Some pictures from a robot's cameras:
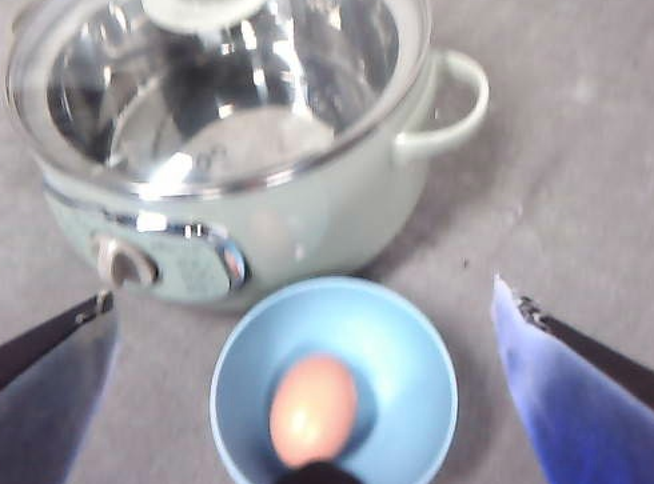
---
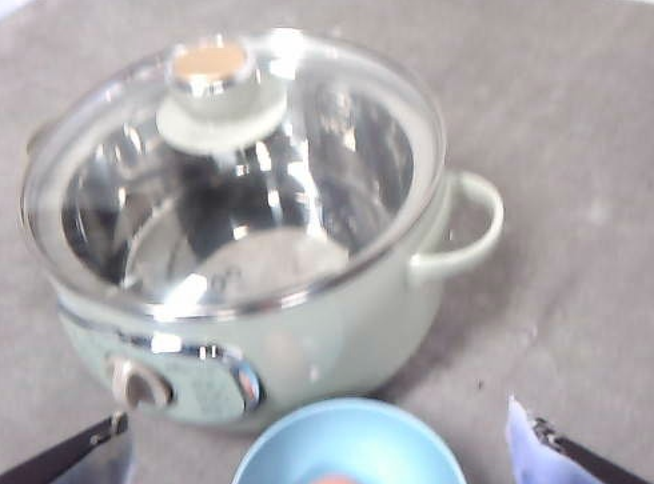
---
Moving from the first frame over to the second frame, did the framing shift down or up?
up
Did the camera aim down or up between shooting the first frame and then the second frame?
up
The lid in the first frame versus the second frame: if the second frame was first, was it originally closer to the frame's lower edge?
yes
